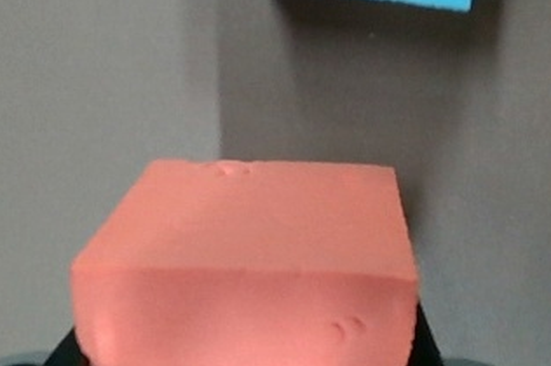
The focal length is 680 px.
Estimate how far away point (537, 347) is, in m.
0.210
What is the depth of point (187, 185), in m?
0.159
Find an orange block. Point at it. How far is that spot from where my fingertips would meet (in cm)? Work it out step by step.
Where the fingertips would meet: pixel (259, 339), depth ≈ 16.4 cm
Orange block: pixel (244, 293), depth ≈ 12.1 cm
Forward = object depth − fingertip depth = 12.1 − 16.4 = -4.3 cm
Right of the fingertips ≈ 0.0 cm
Down from the fingertips ≈ -2.5 cm
Total distance = √(forward² + right² + down²) = √((-4.3)² + 0.0² + (-2.5)²) = 5.0 cm
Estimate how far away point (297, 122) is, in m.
0.209
